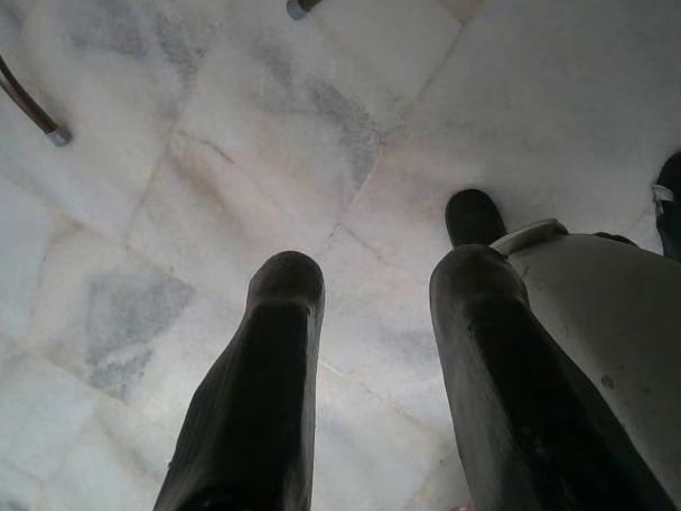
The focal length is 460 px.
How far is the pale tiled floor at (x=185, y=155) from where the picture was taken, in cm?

64

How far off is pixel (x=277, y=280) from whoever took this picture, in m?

0.09

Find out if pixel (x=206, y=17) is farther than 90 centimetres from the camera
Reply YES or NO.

NO.

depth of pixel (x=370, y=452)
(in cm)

67

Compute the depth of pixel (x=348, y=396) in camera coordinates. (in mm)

659

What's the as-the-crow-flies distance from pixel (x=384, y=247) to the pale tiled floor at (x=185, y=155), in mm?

305

